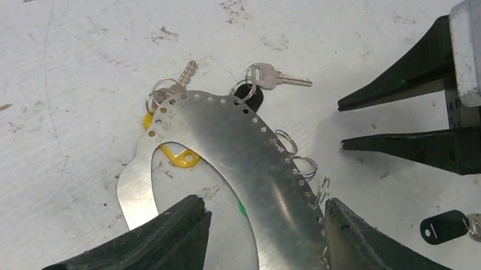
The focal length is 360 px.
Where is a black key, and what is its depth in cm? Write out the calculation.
Location: (444, 226)
Edge pixels: (440, 214), (448, 240)
Apparent size = √((448 − 440)² + (240 − 214)²) = 27 px
Actual size ≈ 2.2 cm
Distance = focal length × actual size ÷ apparent size = 360 × 2.2 ÷ 27 = 29.3 cm
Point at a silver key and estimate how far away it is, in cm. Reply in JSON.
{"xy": [266, 78], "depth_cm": 29.7}
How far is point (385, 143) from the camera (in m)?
0.248
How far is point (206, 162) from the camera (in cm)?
25.6
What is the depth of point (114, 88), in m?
0.256
